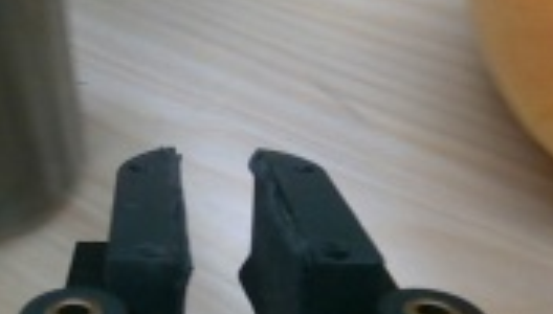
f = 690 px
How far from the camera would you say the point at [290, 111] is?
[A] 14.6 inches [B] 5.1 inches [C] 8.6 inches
[C] 8.6 inches

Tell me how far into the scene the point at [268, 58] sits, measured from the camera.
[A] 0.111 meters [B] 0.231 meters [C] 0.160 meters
[B] 0.231 meters

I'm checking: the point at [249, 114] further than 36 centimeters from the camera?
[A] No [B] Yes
[A] No

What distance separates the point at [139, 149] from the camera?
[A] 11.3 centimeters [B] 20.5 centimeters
[B] 20.5 centimeters

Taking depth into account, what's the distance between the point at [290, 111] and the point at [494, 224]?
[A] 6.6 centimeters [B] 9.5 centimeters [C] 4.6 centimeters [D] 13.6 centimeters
[A] 6.6 centimeters

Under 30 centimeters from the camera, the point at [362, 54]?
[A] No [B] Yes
[B] Yes

